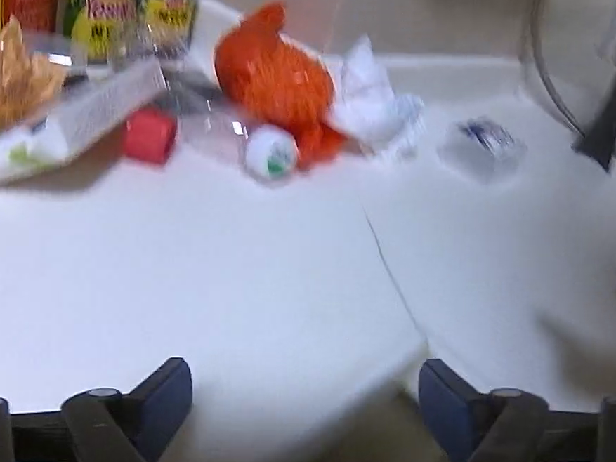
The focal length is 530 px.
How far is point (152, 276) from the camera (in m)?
0.258
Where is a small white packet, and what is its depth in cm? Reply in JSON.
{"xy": [483, 144], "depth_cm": 43.1}
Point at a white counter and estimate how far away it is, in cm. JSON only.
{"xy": [181, 274], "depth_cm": 26.5}
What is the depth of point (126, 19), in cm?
42.3
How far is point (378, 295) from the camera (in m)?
0.291
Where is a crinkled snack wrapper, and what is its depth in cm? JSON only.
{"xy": [2, 85], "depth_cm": 26.6}
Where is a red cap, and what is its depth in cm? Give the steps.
Location: (149, 134)
Opposite edges: (143, 163), (157, 107)
Apparent span = √((157 − 143)² + (163 − 107)²) = 58 px
True span ≈ 3.6 cm
Distance from the camera = focal length × true span ÷ apparent span = 530 × 3.6 ÷ 58 = 32.9 cm
